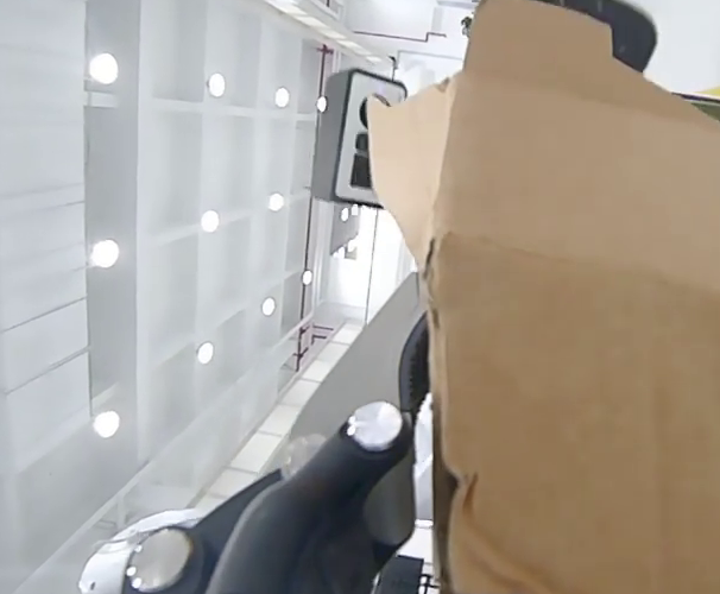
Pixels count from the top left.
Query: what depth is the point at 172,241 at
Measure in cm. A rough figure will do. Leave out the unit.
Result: 610
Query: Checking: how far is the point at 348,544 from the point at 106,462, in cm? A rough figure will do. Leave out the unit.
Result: 625
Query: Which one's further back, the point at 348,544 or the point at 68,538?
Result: point at 68,538
